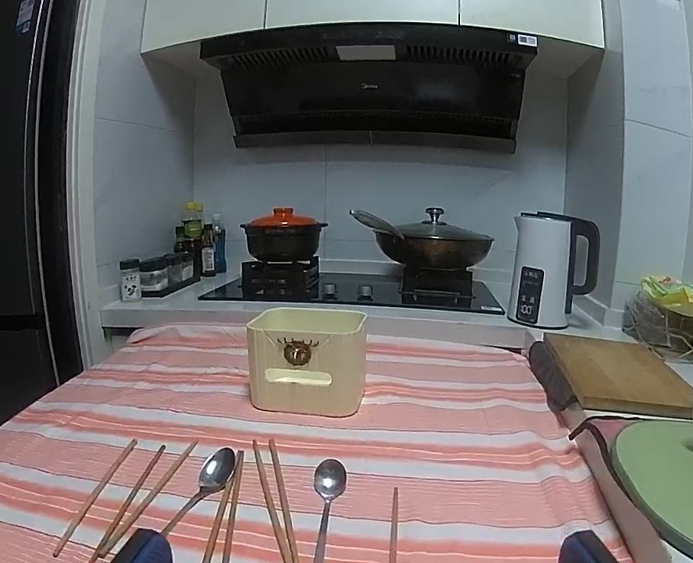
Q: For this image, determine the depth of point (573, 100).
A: 1.3 metres
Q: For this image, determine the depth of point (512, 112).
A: 1.3 metres
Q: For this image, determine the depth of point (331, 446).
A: 0.6 metres
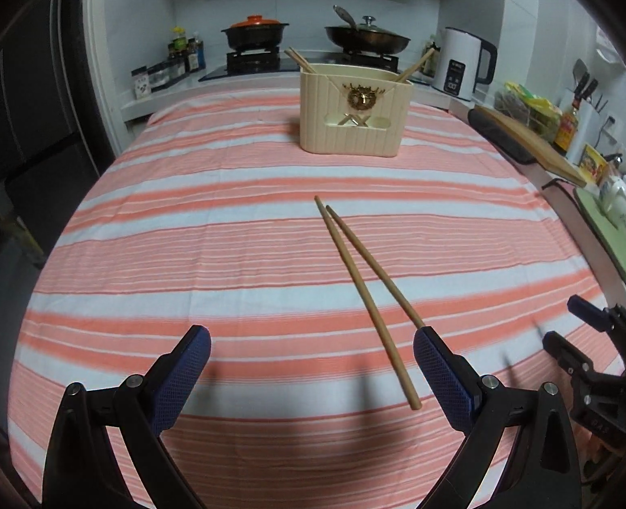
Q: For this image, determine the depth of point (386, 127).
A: 0.3 metres
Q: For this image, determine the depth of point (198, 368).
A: 0.1 metres
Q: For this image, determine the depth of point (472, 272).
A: 0.2 metres
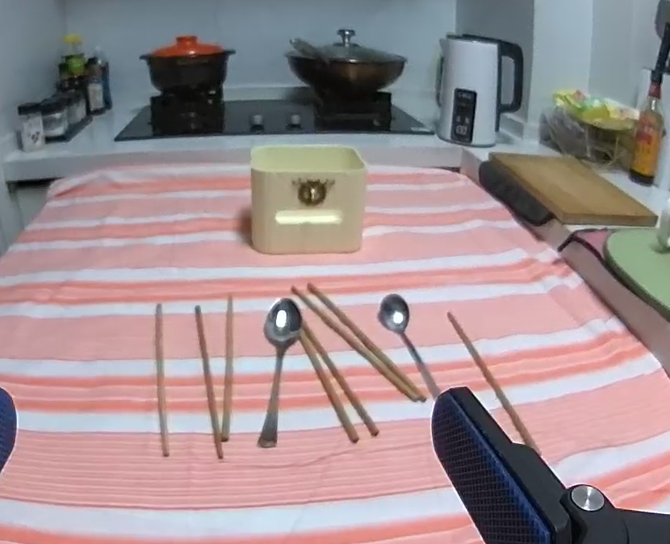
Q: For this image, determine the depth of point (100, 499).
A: 0.3 metres
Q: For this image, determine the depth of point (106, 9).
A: 1.3 metres
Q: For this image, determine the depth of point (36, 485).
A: 0.3 metres
